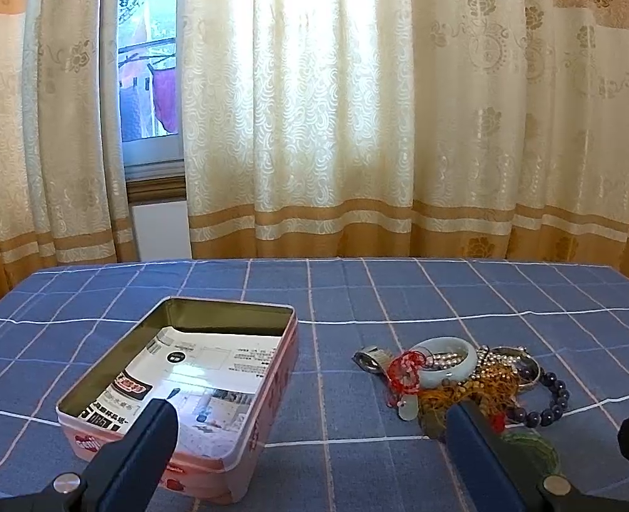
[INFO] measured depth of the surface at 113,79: 31.6 inches
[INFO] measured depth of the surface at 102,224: 32.9 inches
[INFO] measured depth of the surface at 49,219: 31.5 inches
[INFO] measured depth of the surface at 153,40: 37.3 inches
